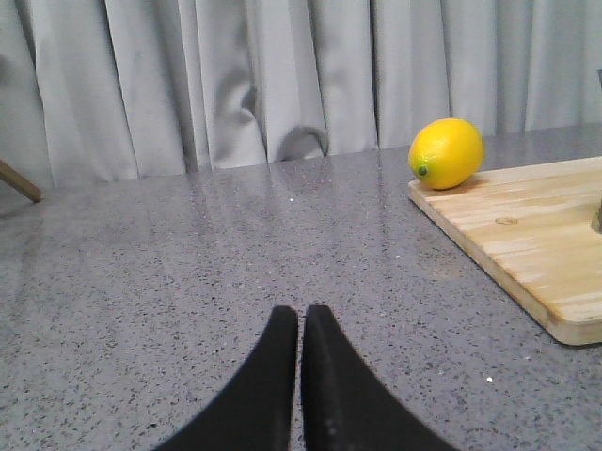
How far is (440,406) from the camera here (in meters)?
0.225

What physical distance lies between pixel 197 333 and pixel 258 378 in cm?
24.2

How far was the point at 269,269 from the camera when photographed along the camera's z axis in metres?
0.383

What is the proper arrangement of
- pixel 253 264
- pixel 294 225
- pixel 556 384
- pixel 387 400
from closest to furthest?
pixel 387 400
pixel 556 384
pixel 253 264
pixel 294 225

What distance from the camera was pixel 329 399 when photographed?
75mm

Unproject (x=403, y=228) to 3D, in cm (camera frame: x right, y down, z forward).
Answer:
(9.5, 2.1, 43.4)

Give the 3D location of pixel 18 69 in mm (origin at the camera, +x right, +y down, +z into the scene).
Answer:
(-401, -193, 662)

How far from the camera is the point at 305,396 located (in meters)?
0.103

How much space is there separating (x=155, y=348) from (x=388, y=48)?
56.4 cm

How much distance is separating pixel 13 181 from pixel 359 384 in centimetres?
66.7

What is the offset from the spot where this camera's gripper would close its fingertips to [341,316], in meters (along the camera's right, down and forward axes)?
(0.027, 0.039, 0.190)

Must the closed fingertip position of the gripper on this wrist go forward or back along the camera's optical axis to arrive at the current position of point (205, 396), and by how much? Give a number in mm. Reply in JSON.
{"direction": "forward", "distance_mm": 133}

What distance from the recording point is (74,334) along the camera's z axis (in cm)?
32.4

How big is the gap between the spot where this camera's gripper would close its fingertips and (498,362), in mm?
177

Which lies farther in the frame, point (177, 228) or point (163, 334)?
point (177, 228)

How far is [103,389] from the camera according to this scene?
0.867 ft

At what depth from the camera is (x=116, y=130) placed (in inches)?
27.71

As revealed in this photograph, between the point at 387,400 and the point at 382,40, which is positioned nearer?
the point at 387,400

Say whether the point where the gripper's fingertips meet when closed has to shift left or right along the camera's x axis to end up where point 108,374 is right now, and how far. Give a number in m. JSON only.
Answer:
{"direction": "left", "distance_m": 0.114}

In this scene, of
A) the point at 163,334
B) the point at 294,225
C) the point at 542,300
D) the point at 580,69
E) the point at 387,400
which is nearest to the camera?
the point at 387,400

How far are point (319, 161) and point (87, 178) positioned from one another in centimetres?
36.0

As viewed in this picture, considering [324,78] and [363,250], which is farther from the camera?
[324,78]

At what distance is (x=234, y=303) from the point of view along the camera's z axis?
33.7 centimetres

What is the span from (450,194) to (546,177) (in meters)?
0.106

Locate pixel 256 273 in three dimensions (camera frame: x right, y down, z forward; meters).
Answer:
(-0.037, 0.055, 0.379)

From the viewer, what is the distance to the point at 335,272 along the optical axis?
36.5 cm

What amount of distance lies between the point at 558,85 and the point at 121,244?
2.247ft
